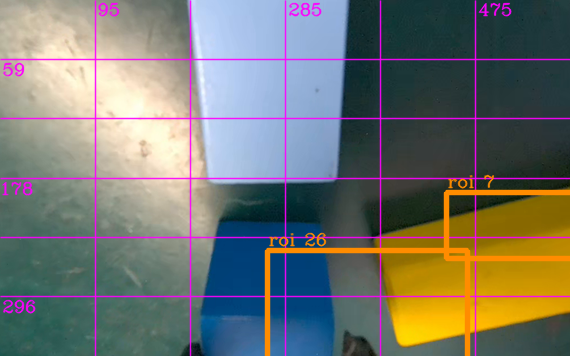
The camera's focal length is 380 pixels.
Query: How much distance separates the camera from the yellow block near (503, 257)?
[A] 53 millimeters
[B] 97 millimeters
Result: B
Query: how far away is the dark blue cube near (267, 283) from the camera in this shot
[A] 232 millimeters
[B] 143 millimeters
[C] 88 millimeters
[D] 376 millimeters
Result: C
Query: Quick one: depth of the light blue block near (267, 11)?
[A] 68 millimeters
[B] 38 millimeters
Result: A
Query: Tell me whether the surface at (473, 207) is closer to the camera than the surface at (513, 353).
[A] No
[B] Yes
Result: B
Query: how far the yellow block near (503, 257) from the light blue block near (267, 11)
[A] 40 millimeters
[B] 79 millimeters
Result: B
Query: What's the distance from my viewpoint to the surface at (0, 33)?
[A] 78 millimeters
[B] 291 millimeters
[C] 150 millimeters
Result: A
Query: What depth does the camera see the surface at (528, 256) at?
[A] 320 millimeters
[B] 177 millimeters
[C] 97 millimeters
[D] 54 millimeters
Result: C
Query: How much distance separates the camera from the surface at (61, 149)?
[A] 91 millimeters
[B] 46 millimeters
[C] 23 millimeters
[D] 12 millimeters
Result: A
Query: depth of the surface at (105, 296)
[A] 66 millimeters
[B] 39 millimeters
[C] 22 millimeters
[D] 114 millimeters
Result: D
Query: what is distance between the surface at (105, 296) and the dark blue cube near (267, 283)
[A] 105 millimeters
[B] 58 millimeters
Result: B
